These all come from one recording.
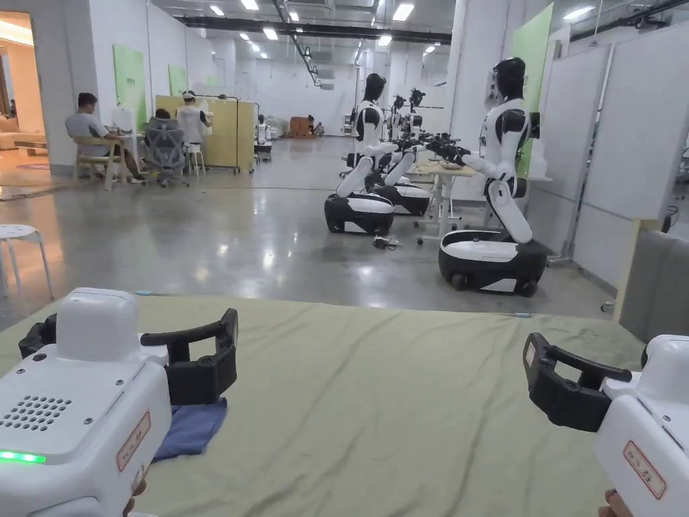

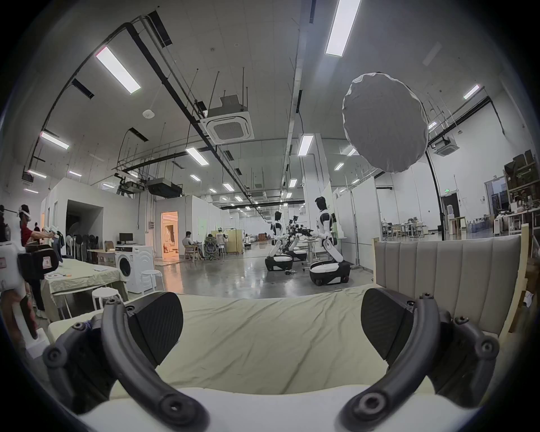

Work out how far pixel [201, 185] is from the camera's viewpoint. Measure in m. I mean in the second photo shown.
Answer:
8.62m
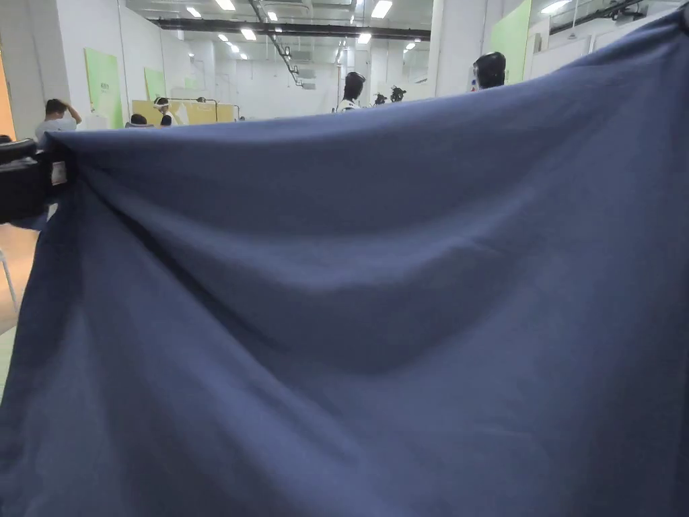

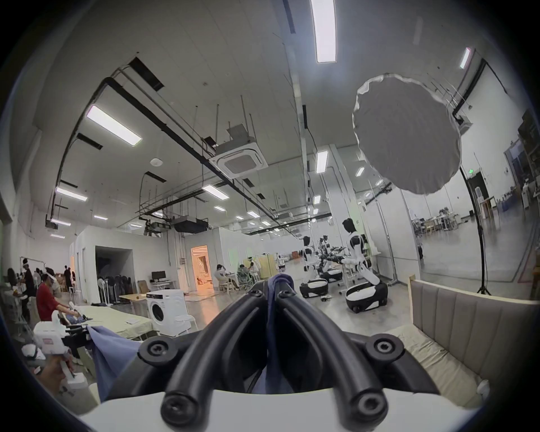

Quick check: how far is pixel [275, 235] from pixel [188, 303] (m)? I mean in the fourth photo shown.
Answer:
5.51m
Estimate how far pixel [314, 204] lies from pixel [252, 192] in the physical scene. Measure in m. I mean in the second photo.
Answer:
4.02m
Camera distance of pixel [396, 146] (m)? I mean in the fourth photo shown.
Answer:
0.77m
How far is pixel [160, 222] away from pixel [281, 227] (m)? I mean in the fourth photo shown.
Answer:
6.33m
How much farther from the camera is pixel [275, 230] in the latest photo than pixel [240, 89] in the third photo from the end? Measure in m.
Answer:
4.78m
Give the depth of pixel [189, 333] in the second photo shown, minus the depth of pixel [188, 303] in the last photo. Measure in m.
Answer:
-4.15m
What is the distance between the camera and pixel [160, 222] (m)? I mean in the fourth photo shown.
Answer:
6.78m
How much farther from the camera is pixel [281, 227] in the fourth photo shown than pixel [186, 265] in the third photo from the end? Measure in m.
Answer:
3.18m
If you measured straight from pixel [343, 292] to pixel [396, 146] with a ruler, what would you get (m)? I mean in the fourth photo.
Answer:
3.49m
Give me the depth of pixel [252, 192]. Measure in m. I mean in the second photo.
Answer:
9.16m
